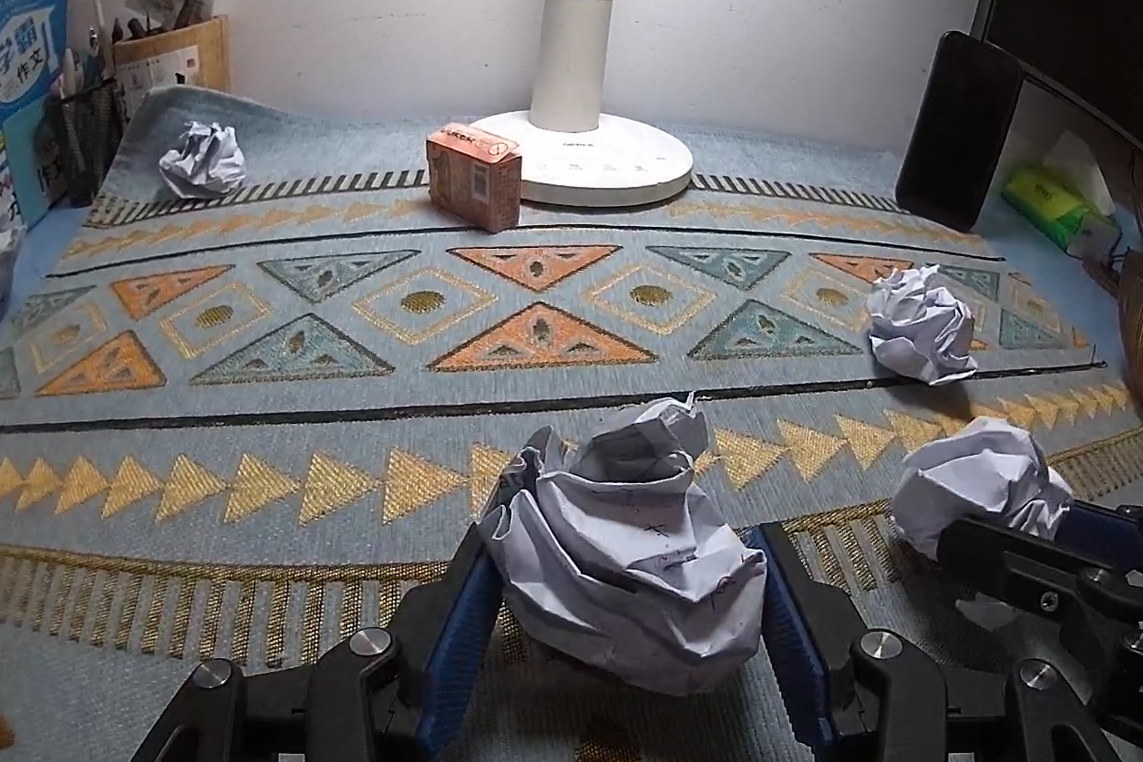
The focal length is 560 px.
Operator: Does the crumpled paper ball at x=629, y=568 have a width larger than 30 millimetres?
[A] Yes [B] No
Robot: A
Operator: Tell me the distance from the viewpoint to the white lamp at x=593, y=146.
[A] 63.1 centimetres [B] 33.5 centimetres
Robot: B
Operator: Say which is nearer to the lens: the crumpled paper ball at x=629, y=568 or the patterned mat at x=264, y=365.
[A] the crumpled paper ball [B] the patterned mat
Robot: A
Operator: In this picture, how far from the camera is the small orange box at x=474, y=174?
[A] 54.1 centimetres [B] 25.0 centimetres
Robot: B
